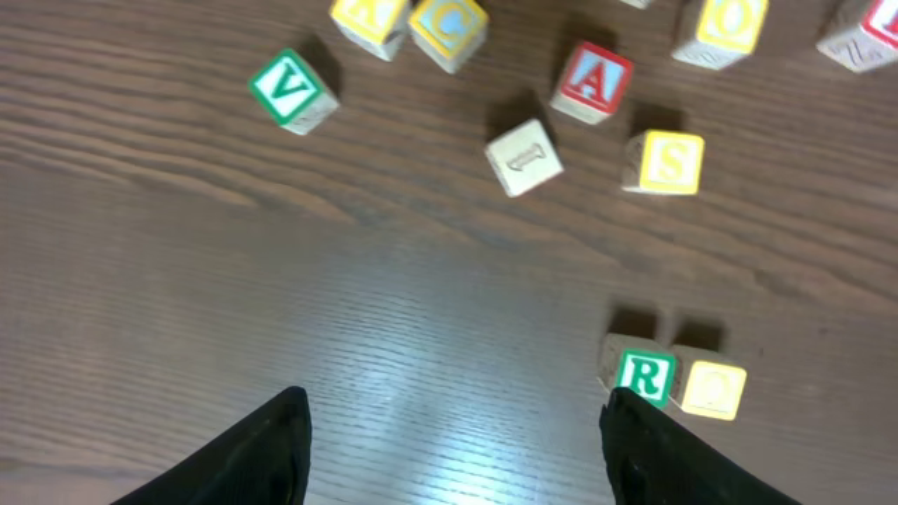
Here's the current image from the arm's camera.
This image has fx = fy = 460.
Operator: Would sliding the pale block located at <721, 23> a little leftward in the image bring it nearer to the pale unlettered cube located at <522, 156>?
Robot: yes
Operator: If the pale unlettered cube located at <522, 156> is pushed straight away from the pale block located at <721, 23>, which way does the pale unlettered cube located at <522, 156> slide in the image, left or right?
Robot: left
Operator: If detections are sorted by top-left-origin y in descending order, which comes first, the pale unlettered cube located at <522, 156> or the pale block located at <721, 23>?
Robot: the pale unlettered cube
